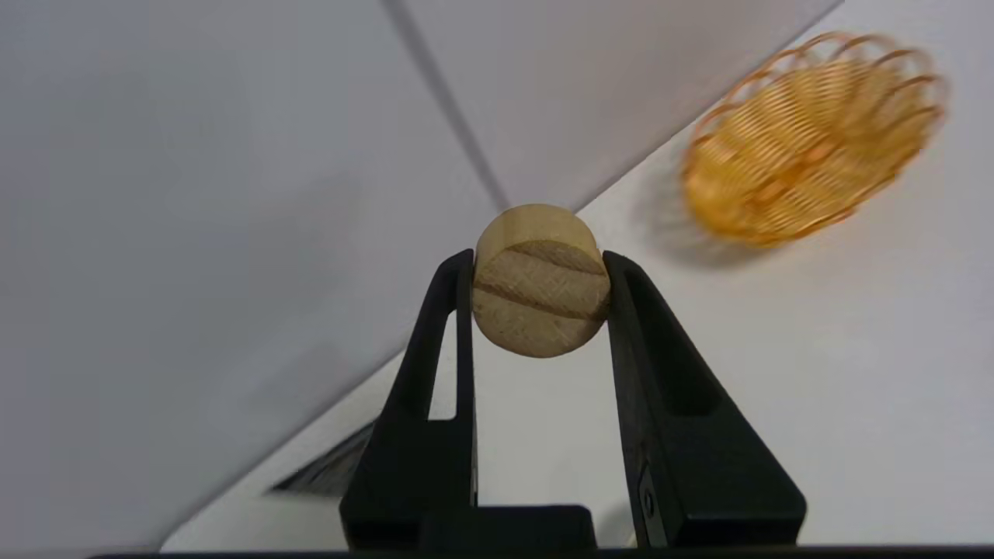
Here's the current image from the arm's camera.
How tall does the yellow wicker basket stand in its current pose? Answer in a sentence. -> The yellow wicker basket stands 48 mm high.
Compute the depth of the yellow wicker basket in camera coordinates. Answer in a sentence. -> The z-distance from the camera to the yellow wicker basket is 354 mm.
